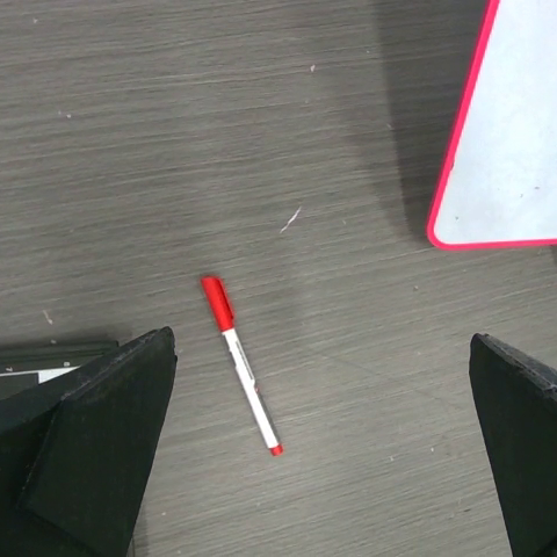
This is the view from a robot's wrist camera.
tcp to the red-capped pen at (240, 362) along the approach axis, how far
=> 10.8 centimeters.
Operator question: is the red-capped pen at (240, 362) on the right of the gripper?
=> No.
